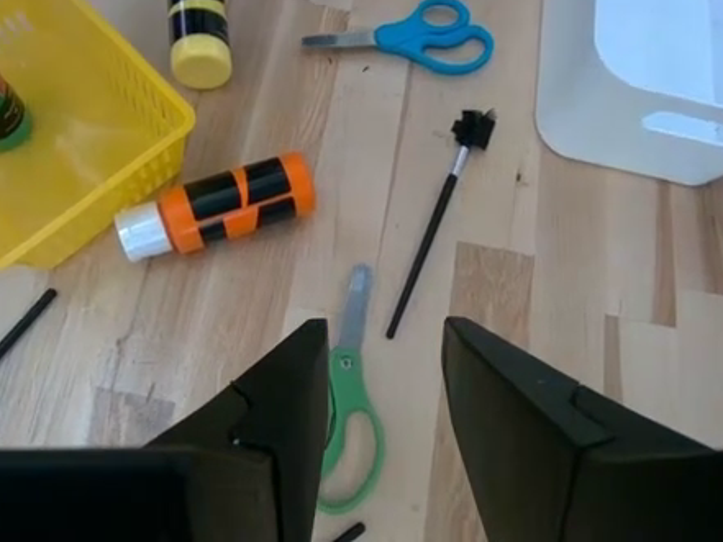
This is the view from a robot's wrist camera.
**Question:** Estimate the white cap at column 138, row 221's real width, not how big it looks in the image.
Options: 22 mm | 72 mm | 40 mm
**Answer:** 22 mm

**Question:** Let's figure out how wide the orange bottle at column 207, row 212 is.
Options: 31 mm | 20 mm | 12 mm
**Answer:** 31 mm

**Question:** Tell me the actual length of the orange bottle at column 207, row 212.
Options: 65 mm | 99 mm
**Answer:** 99 mm

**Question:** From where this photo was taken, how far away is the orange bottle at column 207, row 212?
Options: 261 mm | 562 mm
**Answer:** 261 mm

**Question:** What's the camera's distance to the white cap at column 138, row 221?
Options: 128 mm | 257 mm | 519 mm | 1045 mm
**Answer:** 257 mm

